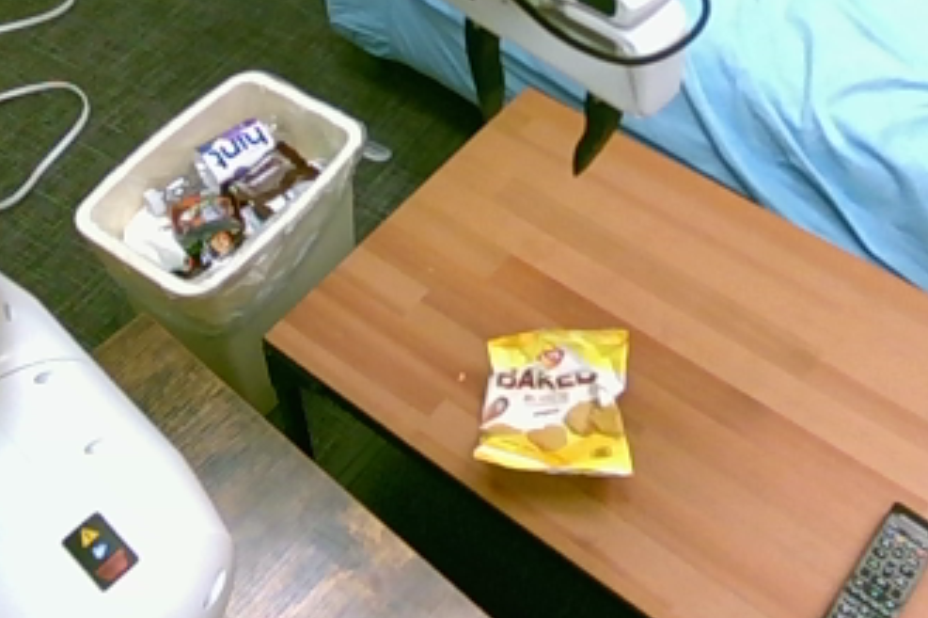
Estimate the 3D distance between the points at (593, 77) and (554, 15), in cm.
4.8
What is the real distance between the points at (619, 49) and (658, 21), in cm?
3.2
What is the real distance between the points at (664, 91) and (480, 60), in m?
0.163
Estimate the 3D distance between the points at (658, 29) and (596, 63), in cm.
5.5
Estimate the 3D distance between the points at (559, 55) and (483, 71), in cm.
10.0
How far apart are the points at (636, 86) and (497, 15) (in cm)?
11.9
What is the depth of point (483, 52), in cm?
80.6
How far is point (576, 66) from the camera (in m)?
0.725
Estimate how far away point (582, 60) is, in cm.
71.8
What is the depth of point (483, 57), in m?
0.810
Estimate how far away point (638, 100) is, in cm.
69.5
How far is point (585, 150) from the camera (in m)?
0.780
